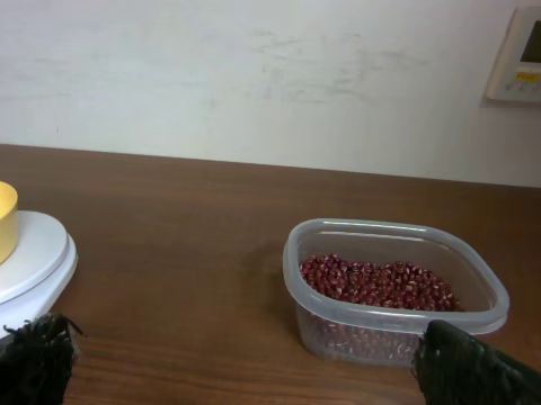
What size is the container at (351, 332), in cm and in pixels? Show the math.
Real size ≈ 15.6 cm
Opposite edges: (288, 287), (508, 300)
Size in pixels = sqrt((508 - 288)^2 + (300 - 287)^2) = 220 px
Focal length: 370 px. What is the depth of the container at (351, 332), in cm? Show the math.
Distance = focal length * real size / size in pixels = 370 * 15.6 / 220 = 26.2 cm
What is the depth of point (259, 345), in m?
0.300
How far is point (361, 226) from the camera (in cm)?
33.5
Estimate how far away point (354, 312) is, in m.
0.245
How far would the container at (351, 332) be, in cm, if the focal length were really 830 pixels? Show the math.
Distance = focal length * real size / size in pixels = 830 * 15.6 / 220 = 58.9 cm
